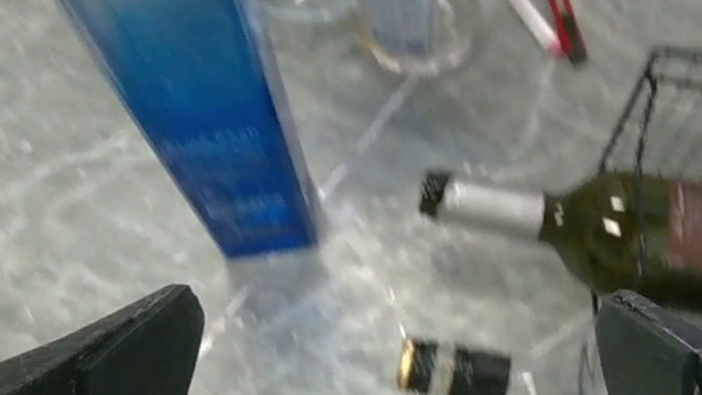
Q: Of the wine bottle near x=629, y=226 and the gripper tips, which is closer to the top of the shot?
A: The wine bottle near x=629, y=226.
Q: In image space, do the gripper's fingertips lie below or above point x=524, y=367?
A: Above.
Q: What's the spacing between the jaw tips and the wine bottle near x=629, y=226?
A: 25.0 centimetres.
